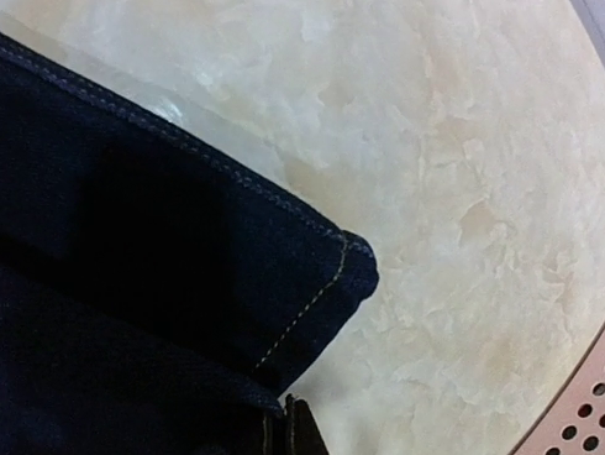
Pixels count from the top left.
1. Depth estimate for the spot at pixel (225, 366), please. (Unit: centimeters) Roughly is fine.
around 12 centimeters
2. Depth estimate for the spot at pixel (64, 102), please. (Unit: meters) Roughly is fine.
around 0.10 meters
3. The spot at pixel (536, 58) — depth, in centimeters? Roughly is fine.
around 17 centimeters
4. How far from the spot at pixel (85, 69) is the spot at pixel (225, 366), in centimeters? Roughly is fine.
around 10 centimeters
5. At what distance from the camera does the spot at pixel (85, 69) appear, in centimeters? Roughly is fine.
around 11 centimeters
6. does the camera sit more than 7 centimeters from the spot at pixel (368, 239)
yep
